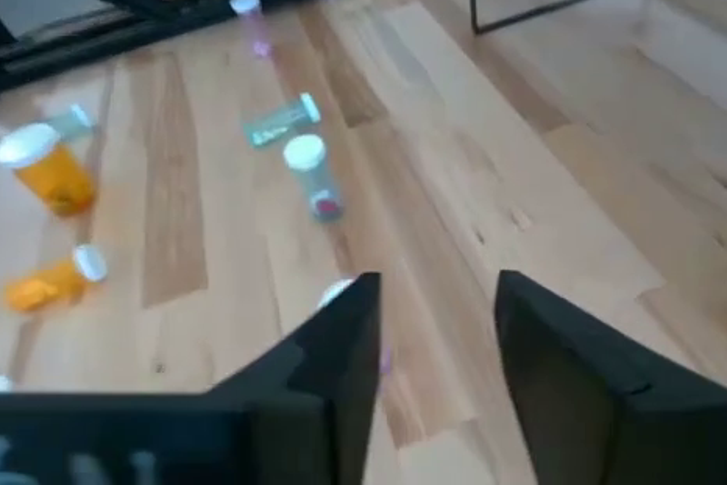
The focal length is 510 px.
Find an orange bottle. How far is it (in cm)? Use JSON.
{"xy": [31, 152], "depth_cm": 37.6}
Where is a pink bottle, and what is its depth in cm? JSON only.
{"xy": [247, 3], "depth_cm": 50.5}
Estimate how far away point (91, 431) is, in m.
0.03
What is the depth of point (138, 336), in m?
0.33
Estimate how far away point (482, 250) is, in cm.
32.8
